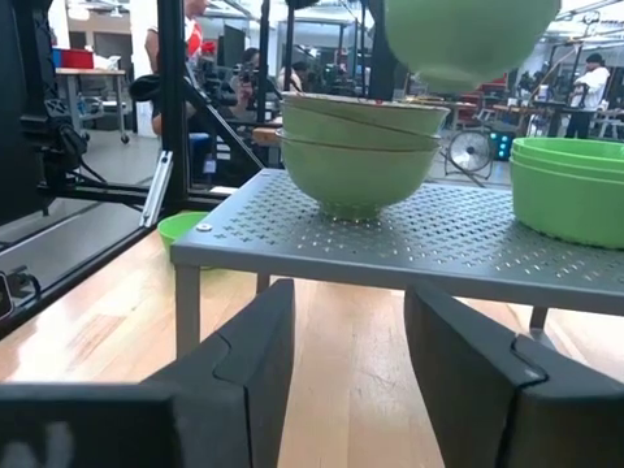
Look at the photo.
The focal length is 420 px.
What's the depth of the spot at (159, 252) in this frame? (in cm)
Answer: Approx. 64.1 centimeters.
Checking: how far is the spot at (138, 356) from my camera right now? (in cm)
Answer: Approx. 39.5 centimeters.
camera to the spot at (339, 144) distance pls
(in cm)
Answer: Approx. 27.7 centimeters.
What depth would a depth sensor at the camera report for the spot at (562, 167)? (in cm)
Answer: Approx. 28.0 centimeters.
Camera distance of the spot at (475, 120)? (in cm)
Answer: Approx. 338.0 centimeters.
